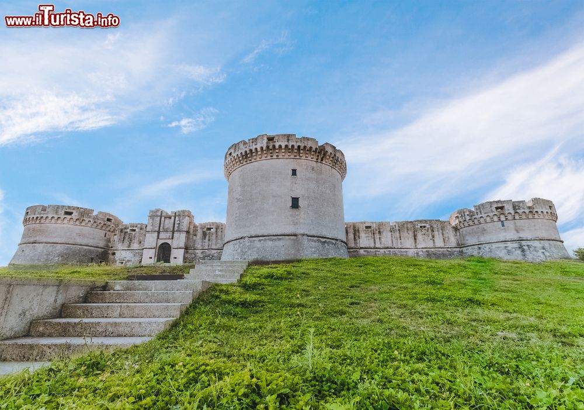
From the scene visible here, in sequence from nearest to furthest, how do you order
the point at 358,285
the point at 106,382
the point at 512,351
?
the point at 106,382, the point at 512,351, the point at 358,285

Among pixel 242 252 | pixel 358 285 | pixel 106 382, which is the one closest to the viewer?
pixel 106 382

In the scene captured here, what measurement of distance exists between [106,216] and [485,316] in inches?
1169

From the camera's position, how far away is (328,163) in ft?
61.6

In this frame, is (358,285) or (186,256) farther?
(186,256)

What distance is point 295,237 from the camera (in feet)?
53.8

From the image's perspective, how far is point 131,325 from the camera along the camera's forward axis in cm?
464

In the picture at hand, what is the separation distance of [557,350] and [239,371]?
4.54m

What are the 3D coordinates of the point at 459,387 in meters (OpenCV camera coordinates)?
(1.75, 1.91, 2.89)

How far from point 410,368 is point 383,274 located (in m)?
7.57

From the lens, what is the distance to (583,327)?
5.05 meters

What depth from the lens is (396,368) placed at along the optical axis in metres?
3.46

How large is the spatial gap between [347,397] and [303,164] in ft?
51.8

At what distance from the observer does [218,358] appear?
372 cm

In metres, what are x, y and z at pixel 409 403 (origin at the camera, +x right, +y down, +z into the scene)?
(1.11, 1.88, 2.61)

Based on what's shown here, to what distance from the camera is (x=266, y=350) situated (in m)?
3.98

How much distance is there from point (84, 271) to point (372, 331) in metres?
16.8

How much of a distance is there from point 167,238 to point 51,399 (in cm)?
2331

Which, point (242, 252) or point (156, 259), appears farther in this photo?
point (156, 259)

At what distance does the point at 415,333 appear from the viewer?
15.9 ft

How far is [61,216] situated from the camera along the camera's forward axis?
24406 mm

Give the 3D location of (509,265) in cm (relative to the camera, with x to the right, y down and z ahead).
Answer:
(1191, 333, 1512)
